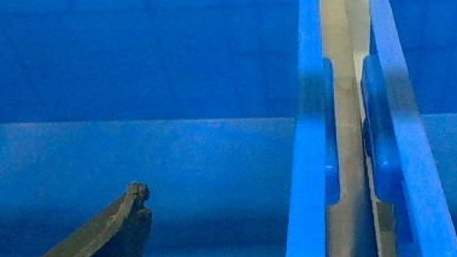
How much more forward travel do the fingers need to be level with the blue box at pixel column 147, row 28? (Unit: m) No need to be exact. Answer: 0.32 m
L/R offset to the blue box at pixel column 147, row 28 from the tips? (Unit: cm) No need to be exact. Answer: left 15 cm
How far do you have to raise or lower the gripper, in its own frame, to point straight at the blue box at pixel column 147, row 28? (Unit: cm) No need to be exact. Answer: down 9 cm
